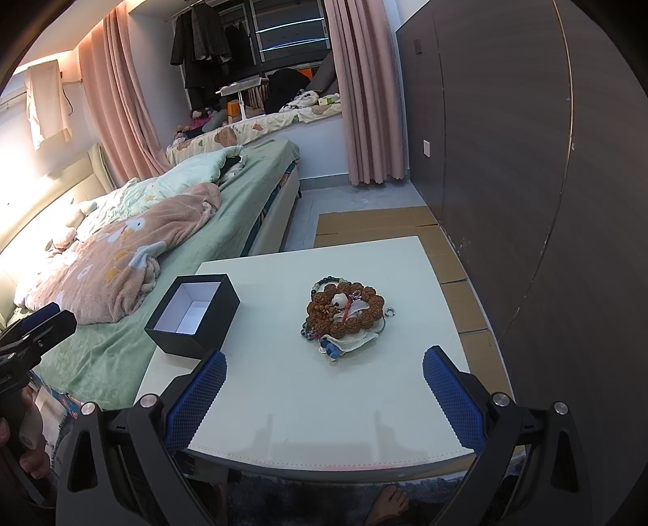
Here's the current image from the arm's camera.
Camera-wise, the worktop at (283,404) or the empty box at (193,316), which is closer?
The worktop
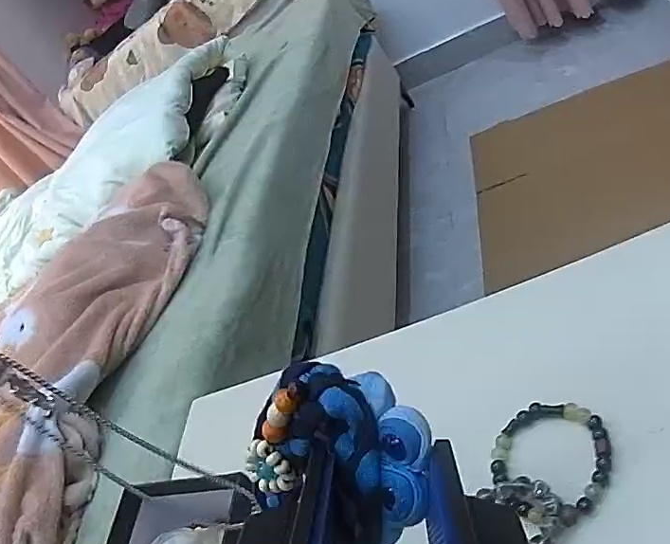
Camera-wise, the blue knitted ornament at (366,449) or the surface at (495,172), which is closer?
The blue knitted ornament at (366,449)
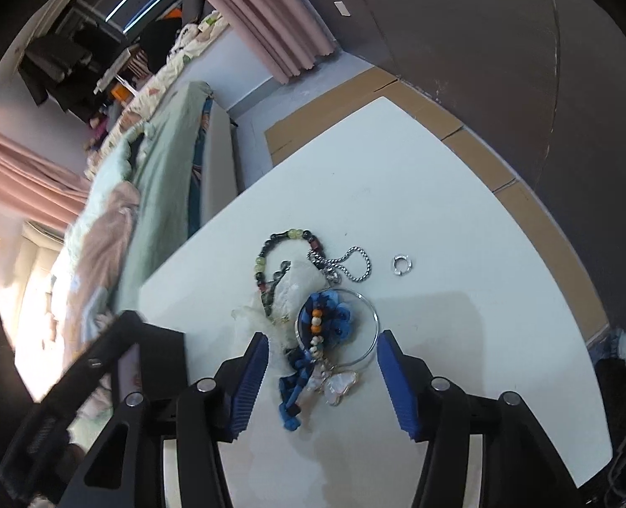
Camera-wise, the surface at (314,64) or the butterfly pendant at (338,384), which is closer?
The butterfly pendant at (338,384)
